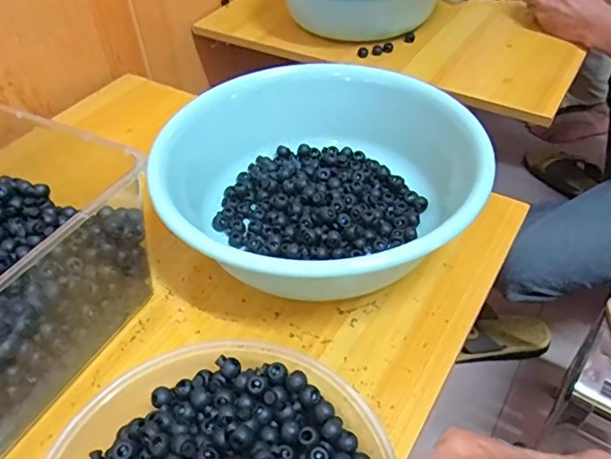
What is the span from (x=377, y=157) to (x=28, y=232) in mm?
357

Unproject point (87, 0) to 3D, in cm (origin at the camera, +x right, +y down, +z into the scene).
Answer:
(-29.8, -31.3, 71.8)

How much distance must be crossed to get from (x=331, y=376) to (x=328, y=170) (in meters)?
0.254

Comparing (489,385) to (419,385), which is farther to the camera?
(489,385)

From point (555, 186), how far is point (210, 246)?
111.8 cm

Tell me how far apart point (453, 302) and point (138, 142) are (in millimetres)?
440

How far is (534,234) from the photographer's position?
28.53 inches

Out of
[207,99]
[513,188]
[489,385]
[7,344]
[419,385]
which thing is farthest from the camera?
[513,188]

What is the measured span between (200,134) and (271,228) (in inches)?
4.50

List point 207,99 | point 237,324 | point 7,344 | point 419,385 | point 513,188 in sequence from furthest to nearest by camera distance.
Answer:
point 513,188 → point 207,99 → point 237,324 → point 419,385 → point 7,344

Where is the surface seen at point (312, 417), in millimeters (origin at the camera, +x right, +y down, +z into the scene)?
(5, 131, 368)

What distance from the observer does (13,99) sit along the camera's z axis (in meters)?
0.683

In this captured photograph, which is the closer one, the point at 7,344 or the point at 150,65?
the point at 7,344

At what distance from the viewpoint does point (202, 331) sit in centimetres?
45.7

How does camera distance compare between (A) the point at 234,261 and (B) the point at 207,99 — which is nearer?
(A) the point at 234,261

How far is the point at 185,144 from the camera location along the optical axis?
1.601ft

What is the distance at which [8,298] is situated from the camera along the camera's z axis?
0.408 meters

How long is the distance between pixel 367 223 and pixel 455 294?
4.17 inches

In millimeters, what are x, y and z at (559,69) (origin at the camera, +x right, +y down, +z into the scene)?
(399, -251, 826)

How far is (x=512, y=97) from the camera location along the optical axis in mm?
900

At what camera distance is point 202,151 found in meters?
0.515

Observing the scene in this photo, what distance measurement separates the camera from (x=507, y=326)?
993 mm

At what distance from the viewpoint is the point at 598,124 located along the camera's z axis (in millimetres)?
1384
